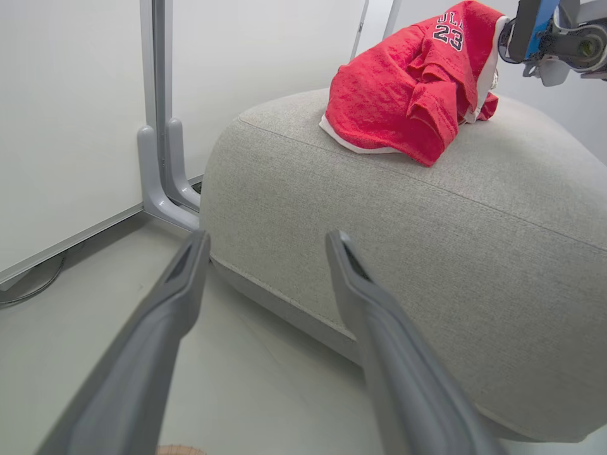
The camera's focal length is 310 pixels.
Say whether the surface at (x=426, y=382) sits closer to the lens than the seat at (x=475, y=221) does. yes
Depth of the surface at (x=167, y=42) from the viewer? 0.531 meters
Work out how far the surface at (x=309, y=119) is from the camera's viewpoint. 0.394 meters
